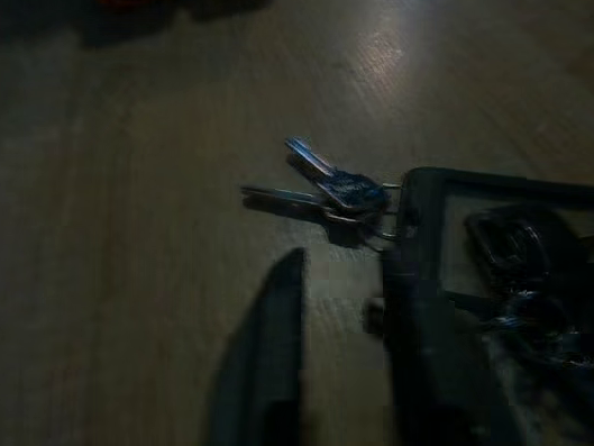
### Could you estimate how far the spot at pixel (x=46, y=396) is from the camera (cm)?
14.8

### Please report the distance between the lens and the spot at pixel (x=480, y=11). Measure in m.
0.291

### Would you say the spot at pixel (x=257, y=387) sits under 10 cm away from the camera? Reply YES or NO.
YES

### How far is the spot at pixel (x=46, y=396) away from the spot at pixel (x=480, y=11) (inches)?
12.5

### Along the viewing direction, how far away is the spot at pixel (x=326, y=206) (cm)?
18.5

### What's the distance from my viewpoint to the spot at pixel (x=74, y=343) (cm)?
16.0

